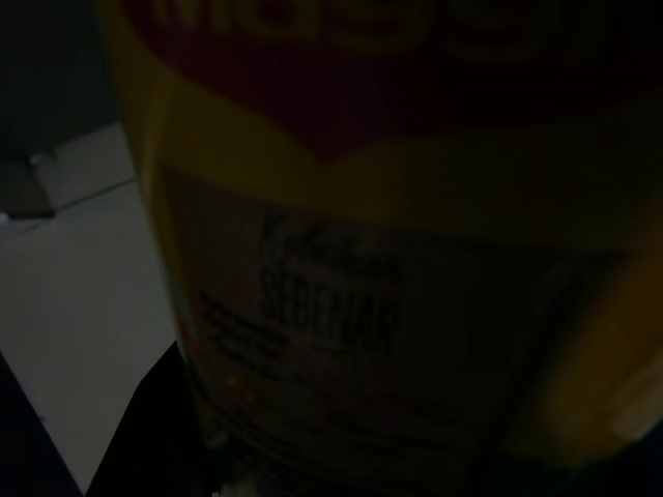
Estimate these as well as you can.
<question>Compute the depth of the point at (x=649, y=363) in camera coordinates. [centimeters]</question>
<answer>6.0 centimeters.</answer>
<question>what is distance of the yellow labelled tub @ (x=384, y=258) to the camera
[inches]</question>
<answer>2.1 inches.</answer>
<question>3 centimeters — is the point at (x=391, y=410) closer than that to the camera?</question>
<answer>No.</answer>
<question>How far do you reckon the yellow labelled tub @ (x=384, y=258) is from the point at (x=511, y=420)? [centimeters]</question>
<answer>3.3 centimeters.</answer>
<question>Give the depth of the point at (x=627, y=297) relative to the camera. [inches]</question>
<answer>2.2 inches.</answer>
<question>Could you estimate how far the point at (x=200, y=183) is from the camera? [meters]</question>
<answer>0.058 meters.</answer>
